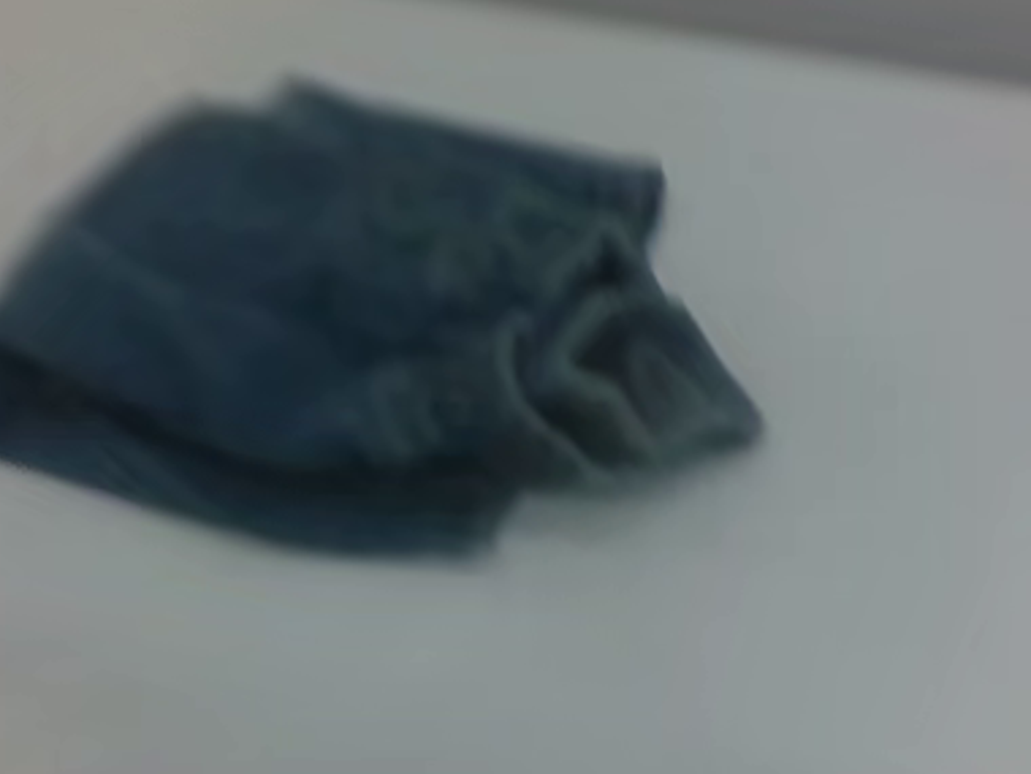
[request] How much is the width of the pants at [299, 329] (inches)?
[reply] approximately 12.1 in
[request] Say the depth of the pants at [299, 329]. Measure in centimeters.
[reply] approximately 64.0 cm
